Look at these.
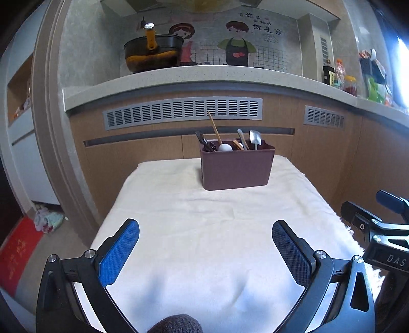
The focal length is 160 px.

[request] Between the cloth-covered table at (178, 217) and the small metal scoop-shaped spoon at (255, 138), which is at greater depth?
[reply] The small metal scoop-shaped spoon
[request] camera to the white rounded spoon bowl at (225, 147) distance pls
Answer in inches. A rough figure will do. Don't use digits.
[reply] Fourteen inches
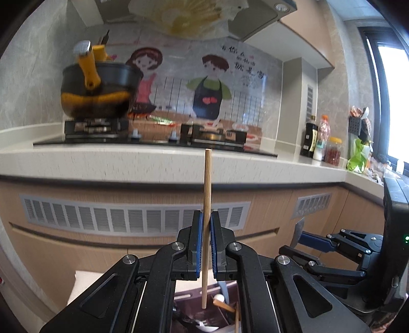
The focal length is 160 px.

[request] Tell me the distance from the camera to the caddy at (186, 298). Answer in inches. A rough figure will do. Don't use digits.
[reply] Eight inches
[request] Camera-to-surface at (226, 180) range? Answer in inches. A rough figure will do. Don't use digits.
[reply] Twelve inches
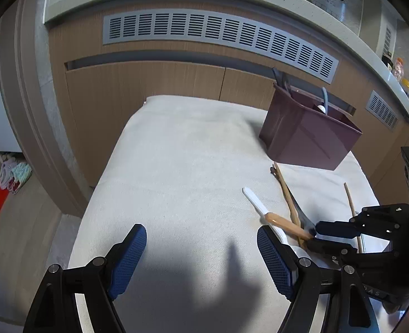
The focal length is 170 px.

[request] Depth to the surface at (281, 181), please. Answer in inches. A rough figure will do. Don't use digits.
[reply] Nine inches
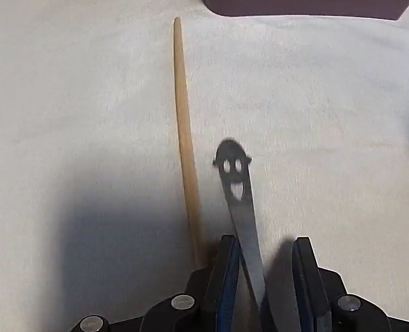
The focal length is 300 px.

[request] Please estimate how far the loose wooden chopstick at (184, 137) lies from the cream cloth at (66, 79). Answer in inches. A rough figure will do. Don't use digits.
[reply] Three inches
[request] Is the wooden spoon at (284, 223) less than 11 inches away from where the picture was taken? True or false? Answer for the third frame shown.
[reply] True
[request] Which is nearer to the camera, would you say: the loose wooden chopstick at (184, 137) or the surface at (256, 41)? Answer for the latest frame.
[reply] The loose wooden chopstick at (184, 137)
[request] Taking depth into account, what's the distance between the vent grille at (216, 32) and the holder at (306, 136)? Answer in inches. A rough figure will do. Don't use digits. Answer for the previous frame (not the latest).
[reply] Eleven inches
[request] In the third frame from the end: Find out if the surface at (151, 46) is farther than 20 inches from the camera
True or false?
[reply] True
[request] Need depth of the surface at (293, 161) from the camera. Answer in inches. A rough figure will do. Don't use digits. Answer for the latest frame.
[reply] Six inches
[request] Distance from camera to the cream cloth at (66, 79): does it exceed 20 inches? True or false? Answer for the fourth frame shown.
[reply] False
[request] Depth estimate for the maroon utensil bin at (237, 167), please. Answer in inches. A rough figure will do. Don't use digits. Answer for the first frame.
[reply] Fourteen inches
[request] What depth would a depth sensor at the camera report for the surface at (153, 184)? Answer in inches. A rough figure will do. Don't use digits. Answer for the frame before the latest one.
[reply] Eight inches
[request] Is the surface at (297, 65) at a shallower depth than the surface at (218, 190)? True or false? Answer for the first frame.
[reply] False
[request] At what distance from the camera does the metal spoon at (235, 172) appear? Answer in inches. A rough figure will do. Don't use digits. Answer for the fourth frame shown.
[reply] Five inches
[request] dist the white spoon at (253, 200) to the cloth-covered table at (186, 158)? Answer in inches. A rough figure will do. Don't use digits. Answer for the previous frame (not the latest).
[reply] Four inches
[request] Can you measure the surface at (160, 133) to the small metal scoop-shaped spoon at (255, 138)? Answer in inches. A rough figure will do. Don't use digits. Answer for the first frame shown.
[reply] Thirteen inches
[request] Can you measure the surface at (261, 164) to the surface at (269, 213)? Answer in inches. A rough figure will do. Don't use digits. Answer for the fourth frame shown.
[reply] One inch
